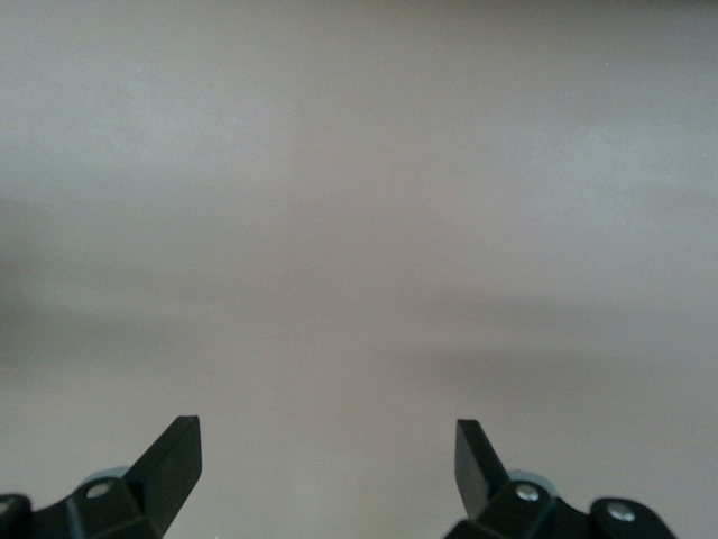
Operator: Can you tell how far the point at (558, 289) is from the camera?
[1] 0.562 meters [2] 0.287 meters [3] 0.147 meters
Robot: 1
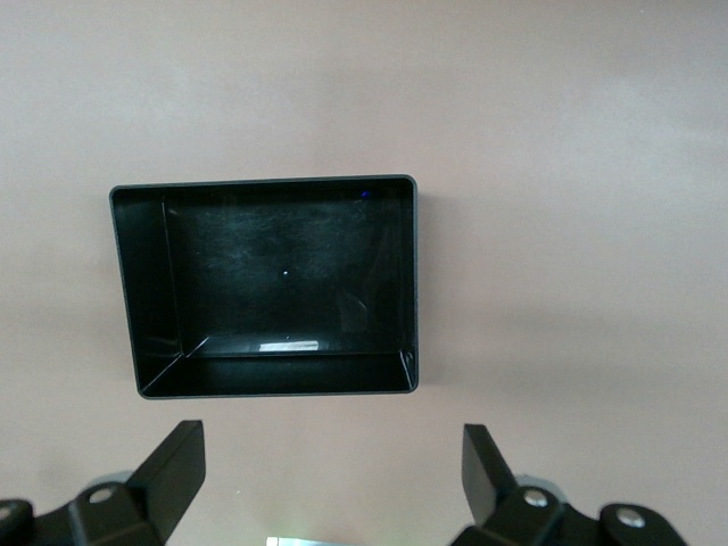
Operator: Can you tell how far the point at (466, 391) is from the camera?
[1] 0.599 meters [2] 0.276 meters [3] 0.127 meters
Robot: 1
